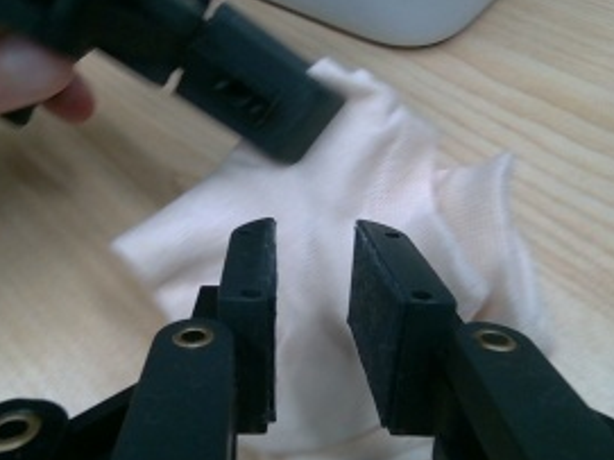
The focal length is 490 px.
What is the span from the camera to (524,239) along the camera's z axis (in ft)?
0.495

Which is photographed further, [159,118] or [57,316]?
[159,118]

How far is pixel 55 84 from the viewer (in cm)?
10.6

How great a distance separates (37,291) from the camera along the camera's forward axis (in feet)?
0.475

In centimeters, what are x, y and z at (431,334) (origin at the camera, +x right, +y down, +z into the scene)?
(1.7, 1.5, 7.0)

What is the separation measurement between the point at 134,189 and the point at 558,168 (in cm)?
14.1

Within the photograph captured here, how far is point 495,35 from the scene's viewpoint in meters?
0.206

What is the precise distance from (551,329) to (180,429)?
0.378ft

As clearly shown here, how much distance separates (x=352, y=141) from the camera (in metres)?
0.133

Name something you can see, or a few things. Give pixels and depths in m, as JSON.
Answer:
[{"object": "cloth", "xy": [381, 177], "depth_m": 0.129}]

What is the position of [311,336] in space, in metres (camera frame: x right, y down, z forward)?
(0.001, 0.023, 0.106)

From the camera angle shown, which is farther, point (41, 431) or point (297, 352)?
point (297, 352)

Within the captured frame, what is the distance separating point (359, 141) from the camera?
5.20 inches

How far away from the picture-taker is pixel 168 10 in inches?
4.08

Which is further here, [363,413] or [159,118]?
[159,118]

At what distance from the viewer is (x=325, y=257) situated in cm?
11.1

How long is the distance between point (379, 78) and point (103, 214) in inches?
4.50

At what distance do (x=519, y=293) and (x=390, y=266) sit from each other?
0.130 feet
